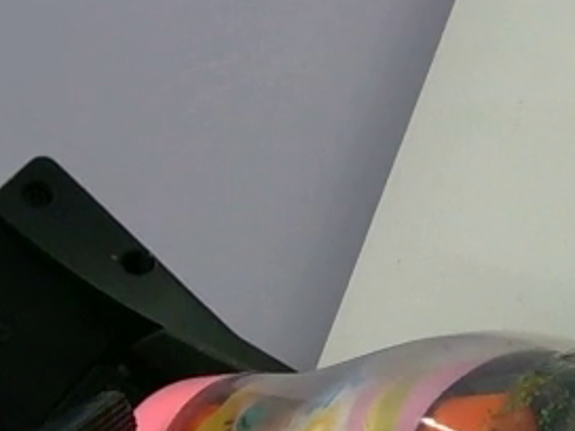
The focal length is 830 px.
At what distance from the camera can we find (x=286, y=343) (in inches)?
34.15

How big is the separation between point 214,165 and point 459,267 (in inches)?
10.91

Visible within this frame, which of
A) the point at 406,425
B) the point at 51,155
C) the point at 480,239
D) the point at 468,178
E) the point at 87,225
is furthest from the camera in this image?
the point at 51,155

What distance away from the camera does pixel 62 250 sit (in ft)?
0.72

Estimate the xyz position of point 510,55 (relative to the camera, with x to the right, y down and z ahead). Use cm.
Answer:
(19.5, -13.9, 72.3)

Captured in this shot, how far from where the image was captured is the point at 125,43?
795 mm

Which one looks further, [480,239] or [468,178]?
[468,178]

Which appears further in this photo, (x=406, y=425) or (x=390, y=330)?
(x=390, y=330)

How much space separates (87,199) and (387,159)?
2.275 feet

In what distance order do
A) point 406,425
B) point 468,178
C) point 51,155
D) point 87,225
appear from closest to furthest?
point 406,425, point 87,225, point 468,178, point 51,155

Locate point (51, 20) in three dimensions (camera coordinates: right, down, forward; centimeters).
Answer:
(-20.4, -17.0, 77.2)

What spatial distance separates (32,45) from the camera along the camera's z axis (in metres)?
0.77

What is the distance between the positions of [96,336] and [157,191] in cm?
59.6

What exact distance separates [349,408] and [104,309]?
0.447 ft

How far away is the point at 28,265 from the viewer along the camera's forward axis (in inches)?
8.94

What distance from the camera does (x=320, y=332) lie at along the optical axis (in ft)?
2.90

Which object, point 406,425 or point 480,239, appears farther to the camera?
point 480,239

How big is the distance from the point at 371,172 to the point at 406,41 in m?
0.14

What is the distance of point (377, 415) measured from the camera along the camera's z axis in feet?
0.30

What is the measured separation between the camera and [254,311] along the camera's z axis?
0.86 metres

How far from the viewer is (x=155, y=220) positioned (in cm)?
81.3

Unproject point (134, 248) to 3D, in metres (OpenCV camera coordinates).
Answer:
(-0.039, 0.009, 0.221)

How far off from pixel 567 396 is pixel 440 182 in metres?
0.68
